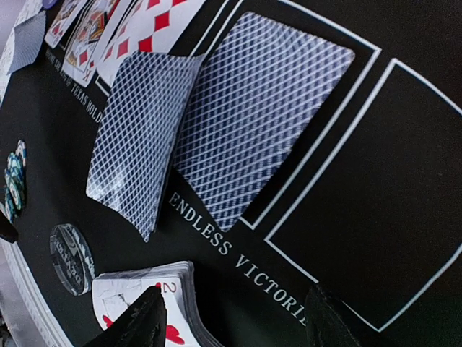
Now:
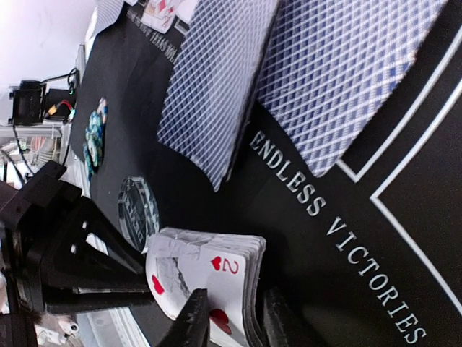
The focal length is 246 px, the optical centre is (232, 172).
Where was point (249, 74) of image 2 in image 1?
[167, 150]
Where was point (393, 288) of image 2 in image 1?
[292, 298]
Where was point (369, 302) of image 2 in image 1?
[277, 309]
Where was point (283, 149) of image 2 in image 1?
[195, 207]
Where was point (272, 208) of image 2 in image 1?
[192, 250]
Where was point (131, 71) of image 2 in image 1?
[51, 118]
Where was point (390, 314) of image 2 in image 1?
[294, 315]
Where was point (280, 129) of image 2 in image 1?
[192, 192]
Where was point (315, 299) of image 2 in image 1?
[236, 313]
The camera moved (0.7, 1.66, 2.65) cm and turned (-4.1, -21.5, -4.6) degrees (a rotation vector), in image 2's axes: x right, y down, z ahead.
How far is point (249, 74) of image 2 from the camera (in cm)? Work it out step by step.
Match in image 1: (167, 150)
Lens distortion: too large to triangulate
Estimated depth ≈ 8.2 cm
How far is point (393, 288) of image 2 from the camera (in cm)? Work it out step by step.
Match in image 1: (292, 298)
Lens distortion: too large to triangulate
Estimated depth ≈ 5.8 cm
